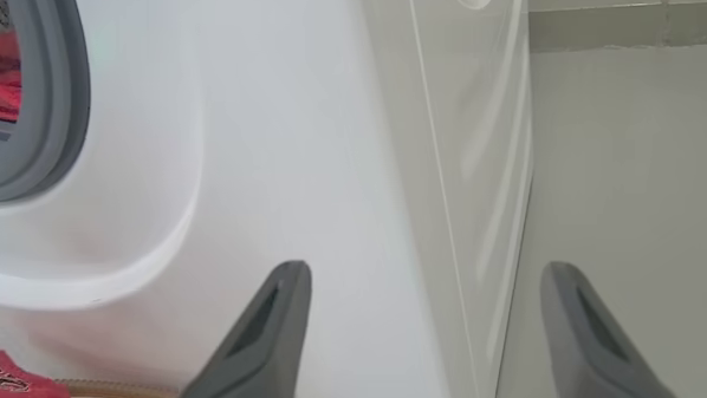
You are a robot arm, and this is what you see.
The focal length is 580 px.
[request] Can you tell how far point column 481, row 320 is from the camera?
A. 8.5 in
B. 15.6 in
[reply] B
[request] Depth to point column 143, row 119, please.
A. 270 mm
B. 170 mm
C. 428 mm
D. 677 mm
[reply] A
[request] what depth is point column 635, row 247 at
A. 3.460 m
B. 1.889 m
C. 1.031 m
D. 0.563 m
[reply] D
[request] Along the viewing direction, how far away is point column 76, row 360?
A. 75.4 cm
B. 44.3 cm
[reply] B
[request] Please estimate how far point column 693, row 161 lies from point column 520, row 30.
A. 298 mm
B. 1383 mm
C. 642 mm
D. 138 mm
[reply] A
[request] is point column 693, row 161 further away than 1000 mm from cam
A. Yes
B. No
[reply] B
